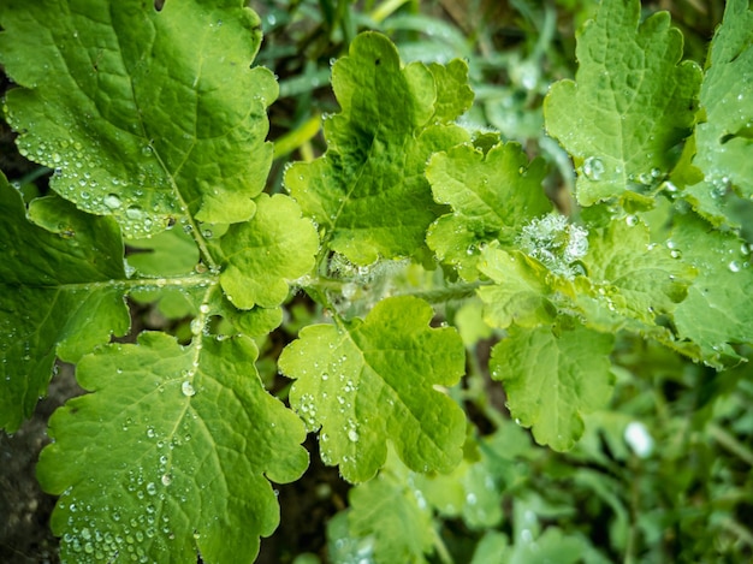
Operator: How about the cluster of water droplets at pixel (555, 244), does it exceed 30 mm across? Answer yes or no.
Robot: No
Operator: How far off is the cluster of water droplets at pixel (555, 244) from whoever took this picture? Tell me briefly.
Robot: 177 mm or so.
